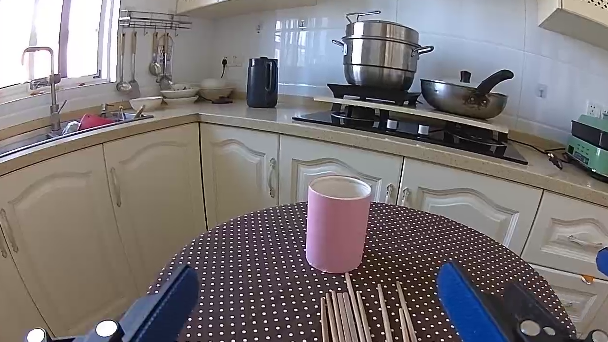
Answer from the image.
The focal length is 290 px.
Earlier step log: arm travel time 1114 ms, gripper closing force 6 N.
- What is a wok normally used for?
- It is used for cooking food, such as stir-frying, over heat.
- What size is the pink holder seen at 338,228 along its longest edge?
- approx. 13.7 cm
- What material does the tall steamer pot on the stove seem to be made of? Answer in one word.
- Metal
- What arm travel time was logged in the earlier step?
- 1114 ms
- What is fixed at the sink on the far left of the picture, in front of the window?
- A faucet
